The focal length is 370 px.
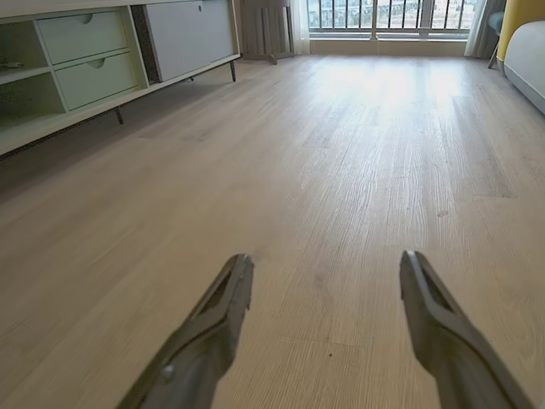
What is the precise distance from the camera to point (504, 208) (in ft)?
3.09

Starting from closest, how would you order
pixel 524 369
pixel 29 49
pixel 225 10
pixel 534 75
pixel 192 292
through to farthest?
pixel 524 369
pixel 192 292
pixel 29 49
pixel 534 75
pixel 225 10

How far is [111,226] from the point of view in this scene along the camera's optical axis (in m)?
1.06

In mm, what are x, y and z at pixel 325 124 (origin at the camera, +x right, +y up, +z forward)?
(243, 363, 1667)

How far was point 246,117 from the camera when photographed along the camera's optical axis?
6.089 ft

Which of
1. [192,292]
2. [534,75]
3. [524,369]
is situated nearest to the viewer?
[524,369]

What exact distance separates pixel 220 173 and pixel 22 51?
75.1 centimetres

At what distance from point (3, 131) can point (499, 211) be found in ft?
4.99

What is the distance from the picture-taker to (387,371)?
580 millimetres

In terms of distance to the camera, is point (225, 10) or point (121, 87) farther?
point (225, 10)

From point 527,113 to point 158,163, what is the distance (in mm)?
1642

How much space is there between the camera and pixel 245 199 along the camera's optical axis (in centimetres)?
113.1

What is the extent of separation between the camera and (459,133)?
145.0cm

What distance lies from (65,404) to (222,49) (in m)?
2.12

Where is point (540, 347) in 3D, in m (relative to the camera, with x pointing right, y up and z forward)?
(0.454, -0.244, 0.570)

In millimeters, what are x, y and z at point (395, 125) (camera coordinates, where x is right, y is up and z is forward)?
(541, 346, 1580)

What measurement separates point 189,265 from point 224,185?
392 mm

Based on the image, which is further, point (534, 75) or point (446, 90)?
point (446, 90)

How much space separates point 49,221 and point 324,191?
2.597 feet

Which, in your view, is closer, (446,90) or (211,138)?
(211,138)

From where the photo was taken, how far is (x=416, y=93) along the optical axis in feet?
6.66

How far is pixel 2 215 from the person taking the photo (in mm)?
1185

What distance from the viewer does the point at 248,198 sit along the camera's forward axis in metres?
1.13
